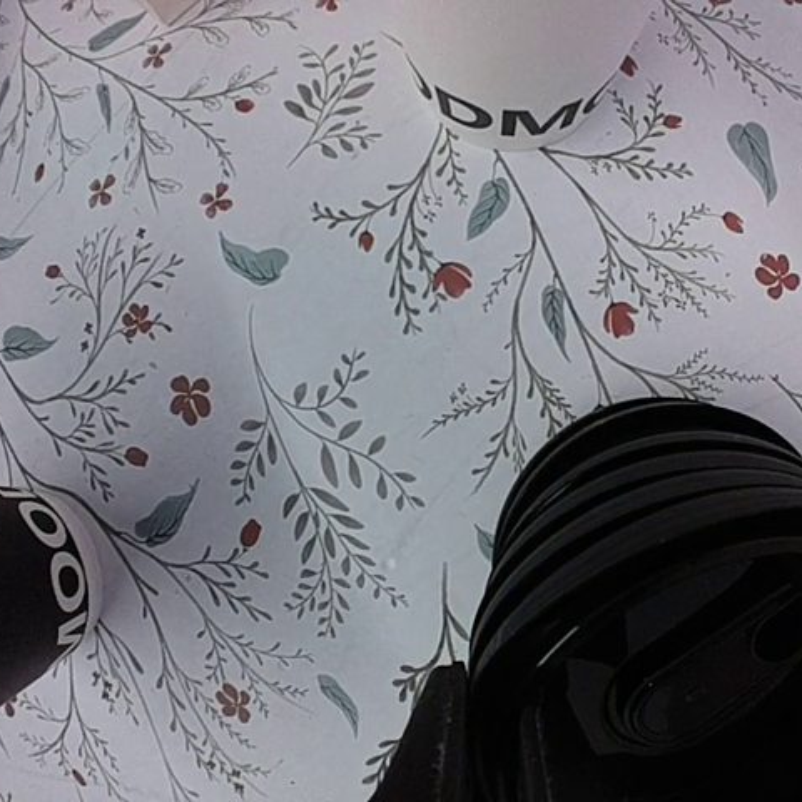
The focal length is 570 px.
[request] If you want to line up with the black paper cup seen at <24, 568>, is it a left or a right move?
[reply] left
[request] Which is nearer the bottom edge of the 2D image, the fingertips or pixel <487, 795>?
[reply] pixel <487, 795>
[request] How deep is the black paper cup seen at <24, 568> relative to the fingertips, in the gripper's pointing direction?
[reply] approx. 2.7 cm
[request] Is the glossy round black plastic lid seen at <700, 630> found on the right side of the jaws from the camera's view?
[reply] yep
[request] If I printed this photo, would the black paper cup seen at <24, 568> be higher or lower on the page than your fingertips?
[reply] higher
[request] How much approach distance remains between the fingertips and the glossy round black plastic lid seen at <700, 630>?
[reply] approx. 1.8 cm
